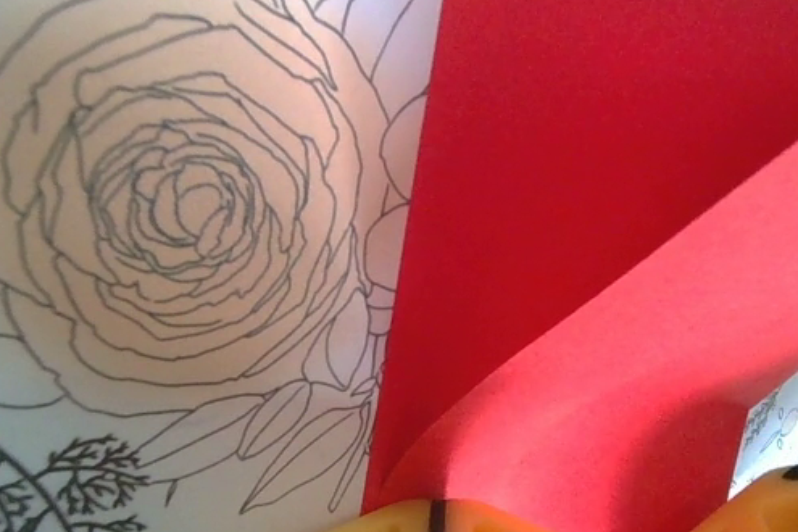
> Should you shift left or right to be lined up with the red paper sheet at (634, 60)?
Confirmed: right.
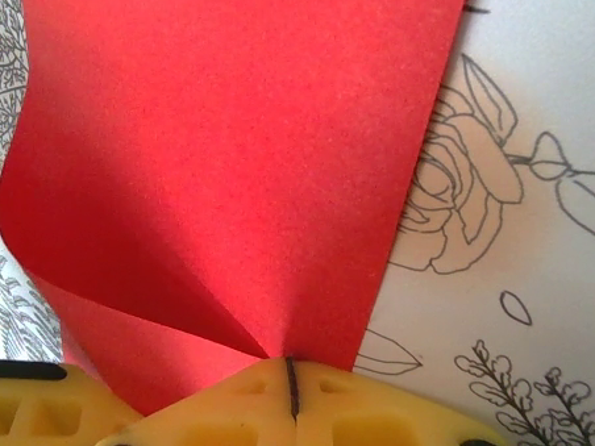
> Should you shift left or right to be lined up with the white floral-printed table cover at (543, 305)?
Confirmed: right.
